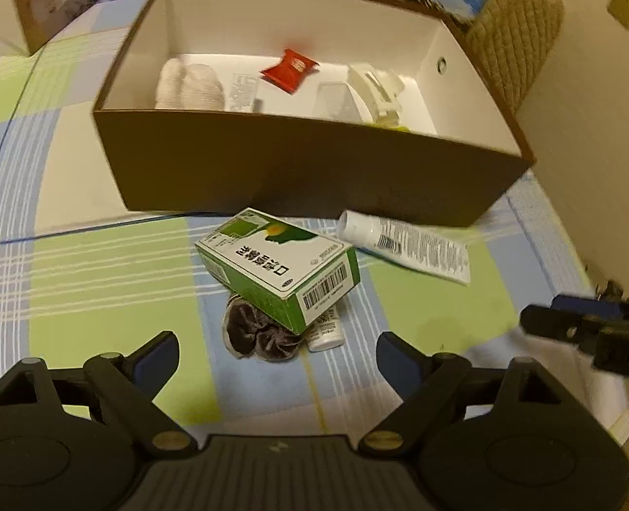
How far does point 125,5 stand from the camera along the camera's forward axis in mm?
430

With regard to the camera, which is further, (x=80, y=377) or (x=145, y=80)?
(x=145, y=80)

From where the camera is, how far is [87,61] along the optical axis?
35.6cm

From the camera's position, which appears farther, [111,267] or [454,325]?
[454,325]

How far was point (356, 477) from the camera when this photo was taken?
0.052 metres

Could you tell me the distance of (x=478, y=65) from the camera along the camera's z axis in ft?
1.056

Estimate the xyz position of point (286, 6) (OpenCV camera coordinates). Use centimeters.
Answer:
(-2.5, -28.8, 34.8)

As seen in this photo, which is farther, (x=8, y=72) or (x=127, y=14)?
(x=127, y=14)

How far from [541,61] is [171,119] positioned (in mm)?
1001

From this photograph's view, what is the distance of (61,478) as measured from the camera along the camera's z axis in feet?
0.133

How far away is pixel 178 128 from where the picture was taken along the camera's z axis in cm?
20.6

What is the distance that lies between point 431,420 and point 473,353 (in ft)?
0.873

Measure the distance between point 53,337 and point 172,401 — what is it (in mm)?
110

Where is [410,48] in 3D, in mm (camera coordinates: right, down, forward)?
(133, -270, 412)

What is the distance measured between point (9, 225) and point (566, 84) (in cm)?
114.8

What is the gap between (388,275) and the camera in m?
0.318

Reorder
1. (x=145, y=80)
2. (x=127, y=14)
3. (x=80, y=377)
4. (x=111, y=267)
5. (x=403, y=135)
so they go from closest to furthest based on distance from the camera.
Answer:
(x=80, y=377), (x=403, y=135), (x=111, y=267), (x=145, y=80), (x=127, y=14)

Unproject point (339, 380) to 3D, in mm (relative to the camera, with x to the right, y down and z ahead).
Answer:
(20, 95, 266)

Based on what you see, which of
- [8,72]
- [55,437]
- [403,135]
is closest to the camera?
[55,437]

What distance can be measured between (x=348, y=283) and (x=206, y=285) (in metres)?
0.119

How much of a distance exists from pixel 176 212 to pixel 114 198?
0.062 m

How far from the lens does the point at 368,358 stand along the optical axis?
28.0 cm

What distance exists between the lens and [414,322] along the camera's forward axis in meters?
0.302
